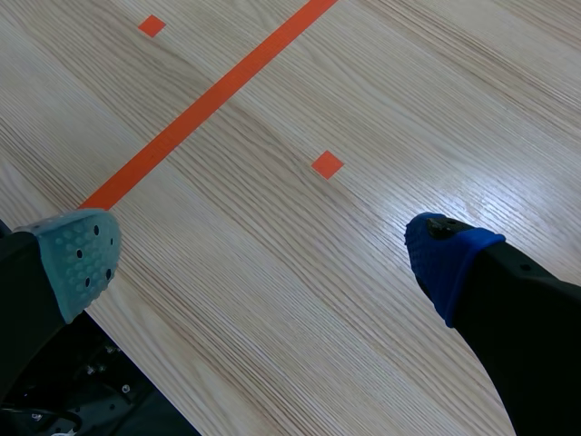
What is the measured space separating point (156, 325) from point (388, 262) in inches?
7.20

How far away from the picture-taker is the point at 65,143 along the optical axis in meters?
0.30

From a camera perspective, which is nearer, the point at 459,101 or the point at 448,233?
the point at 448,233

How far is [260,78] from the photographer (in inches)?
12.75

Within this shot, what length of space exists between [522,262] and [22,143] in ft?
1.22

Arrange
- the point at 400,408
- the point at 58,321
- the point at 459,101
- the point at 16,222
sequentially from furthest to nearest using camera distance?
the point at 459,101 > the point at 16,222 > the point at 400,408 > the point at 58,321

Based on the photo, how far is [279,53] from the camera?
0.33 meters

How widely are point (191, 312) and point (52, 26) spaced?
0.31m

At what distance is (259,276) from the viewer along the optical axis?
0.27m

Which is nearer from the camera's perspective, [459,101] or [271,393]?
[271,393]

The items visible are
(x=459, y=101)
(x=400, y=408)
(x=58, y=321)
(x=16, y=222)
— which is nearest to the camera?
(x=58, y=321)

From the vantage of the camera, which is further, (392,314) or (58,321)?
(392,314)

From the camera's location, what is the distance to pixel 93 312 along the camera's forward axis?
26.4 centimetres

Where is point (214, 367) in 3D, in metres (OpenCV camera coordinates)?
(-0.059, 0.109, 0.255)

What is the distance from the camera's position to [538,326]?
66 mm

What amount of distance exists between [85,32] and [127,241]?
0.706ft

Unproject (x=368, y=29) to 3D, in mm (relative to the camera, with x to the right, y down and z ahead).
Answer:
(70, -181, 341)

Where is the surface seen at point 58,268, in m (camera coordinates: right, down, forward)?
(-0.059, 0.013, 0.087)

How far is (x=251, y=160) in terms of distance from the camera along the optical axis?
0.30 metres

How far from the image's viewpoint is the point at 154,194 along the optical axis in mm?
291

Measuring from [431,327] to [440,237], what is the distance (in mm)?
199

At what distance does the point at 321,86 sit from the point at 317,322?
205 millimetres

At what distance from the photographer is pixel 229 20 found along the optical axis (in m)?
0.34
